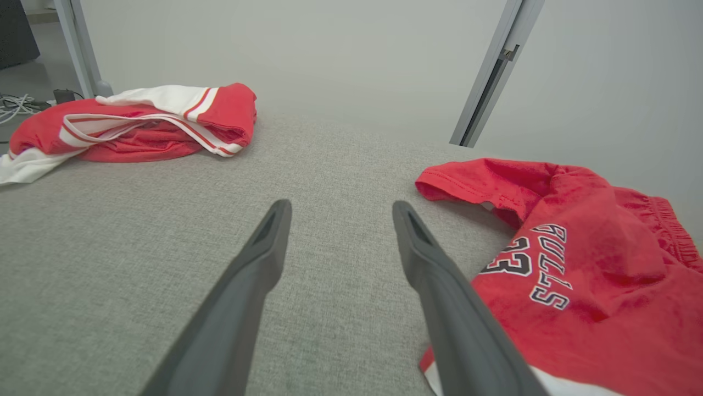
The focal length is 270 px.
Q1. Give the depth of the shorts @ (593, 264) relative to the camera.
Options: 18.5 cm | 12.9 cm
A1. 18.5 cm

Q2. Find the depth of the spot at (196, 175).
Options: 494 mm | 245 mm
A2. 245 mm

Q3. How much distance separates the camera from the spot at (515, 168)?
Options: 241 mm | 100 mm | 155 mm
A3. 241 mm

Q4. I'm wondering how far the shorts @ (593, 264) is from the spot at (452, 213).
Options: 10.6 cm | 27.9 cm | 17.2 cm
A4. 10.6 cm

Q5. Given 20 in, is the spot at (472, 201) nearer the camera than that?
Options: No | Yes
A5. Yes

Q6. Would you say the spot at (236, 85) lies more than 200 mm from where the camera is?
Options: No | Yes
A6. Yes

